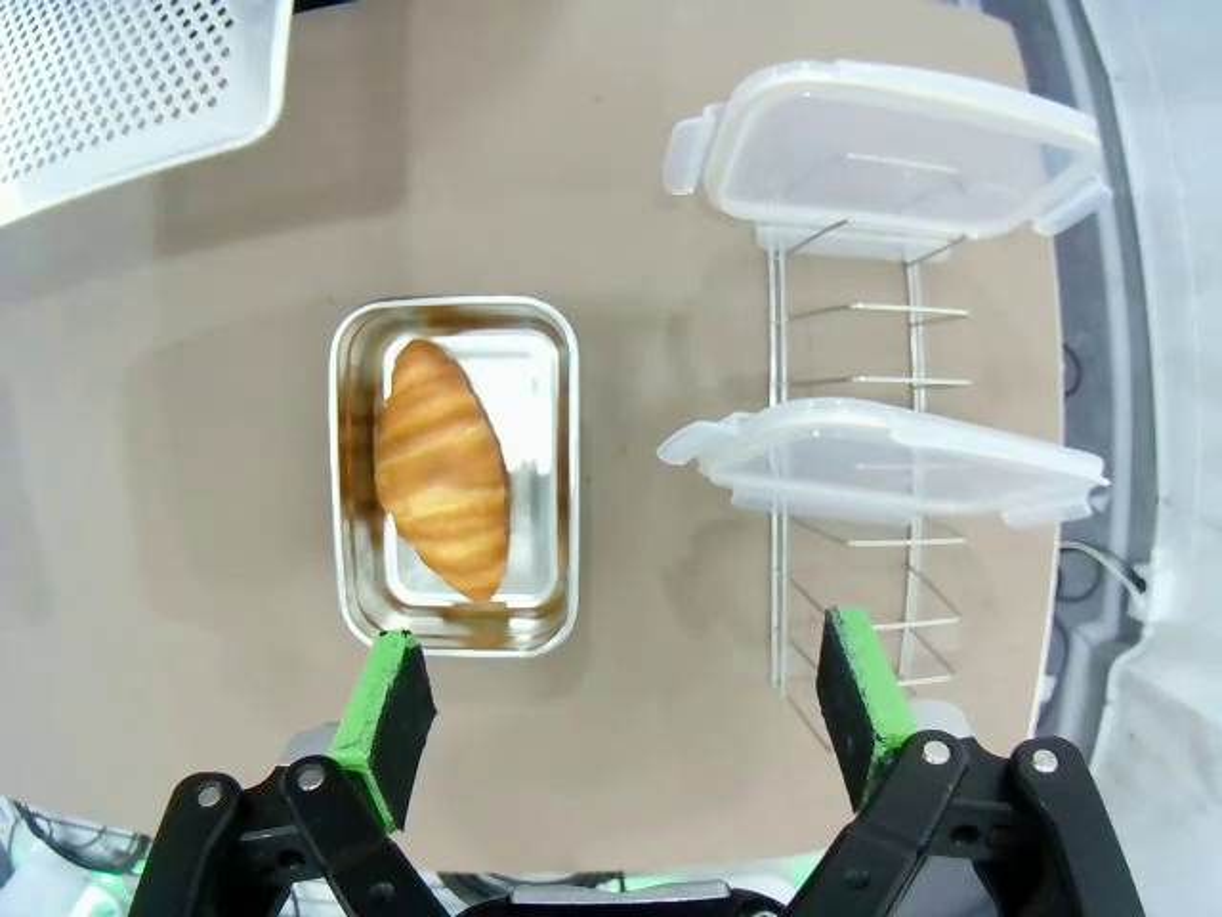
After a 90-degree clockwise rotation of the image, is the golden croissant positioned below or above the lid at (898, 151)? Above
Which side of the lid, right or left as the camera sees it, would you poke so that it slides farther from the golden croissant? Left
